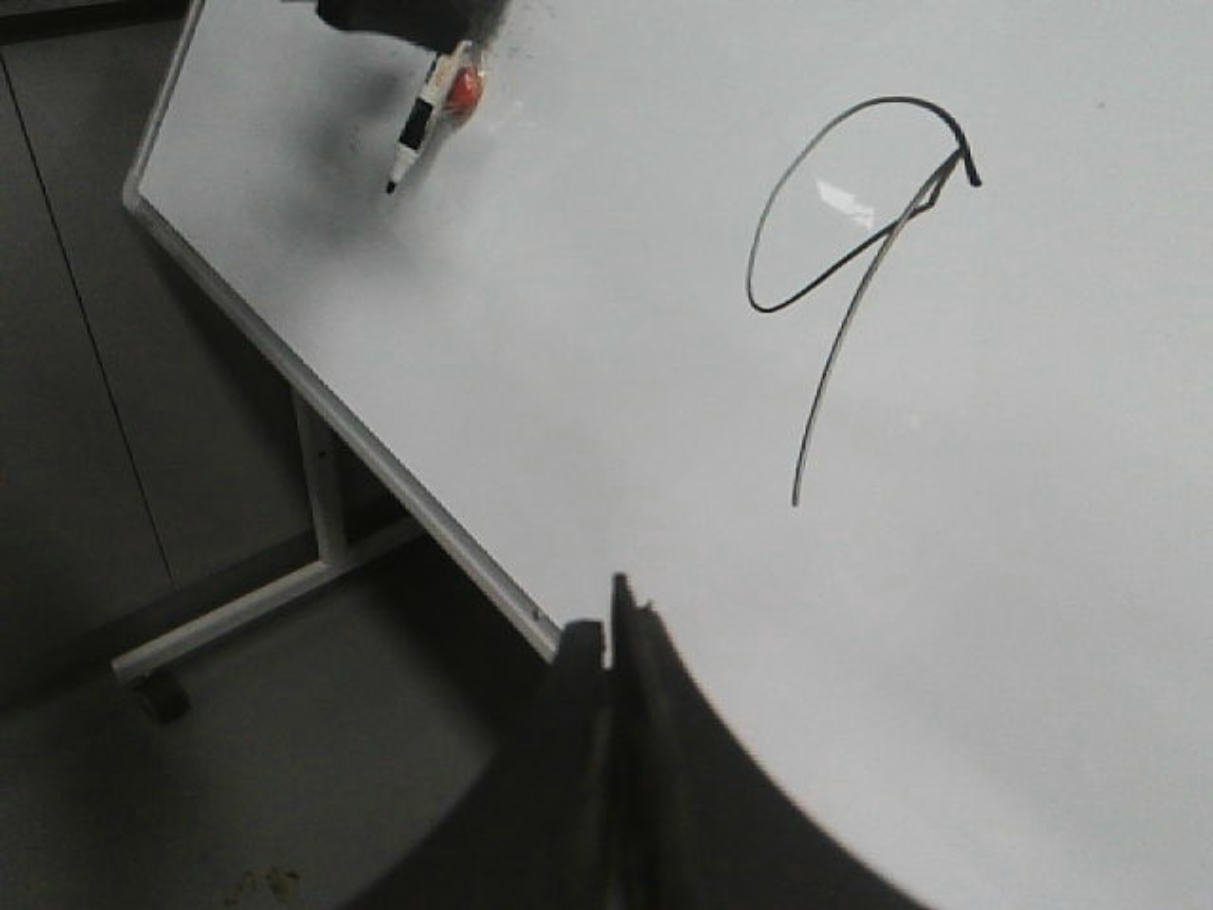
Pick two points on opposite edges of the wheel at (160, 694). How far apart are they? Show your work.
True size ≈ 6.8 cm
Opposite edges: (148, 675), (177, 719)
Size in pixels = √((177 − 148)² + (719 − 675)²) = 53 px
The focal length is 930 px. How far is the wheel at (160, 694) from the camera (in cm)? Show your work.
Depth = focal length × true size / size in pixels = 930 × 6.8 / 53 = 119.3 cm
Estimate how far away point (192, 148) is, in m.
0.74
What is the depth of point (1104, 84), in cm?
34.4
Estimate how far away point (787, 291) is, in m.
0.42
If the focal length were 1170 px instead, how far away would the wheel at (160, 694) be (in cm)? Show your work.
Depth = focal length × true size / size in pixels = 1170 × 6.8 / 53 = 150.1 cm
